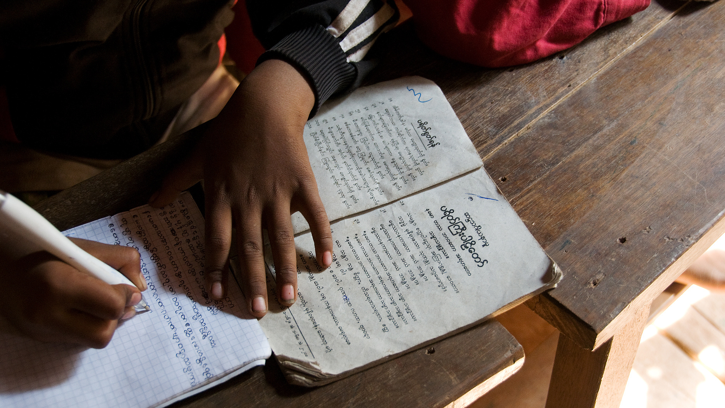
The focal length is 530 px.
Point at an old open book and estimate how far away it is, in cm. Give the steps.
Location: (399, 236)
Endpoints: (346, 375), (444, 96)
Apparent size = √((444 - 346)² + (375 - 96)²) = 296 px
Real size ≈ 20.0 cm
Distance = focal length × real size / apparent size = 530 × 20.0 / 296 = 35.8 cm
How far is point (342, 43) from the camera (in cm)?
44.7
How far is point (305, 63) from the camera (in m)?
0.418
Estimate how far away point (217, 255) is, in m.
0.344
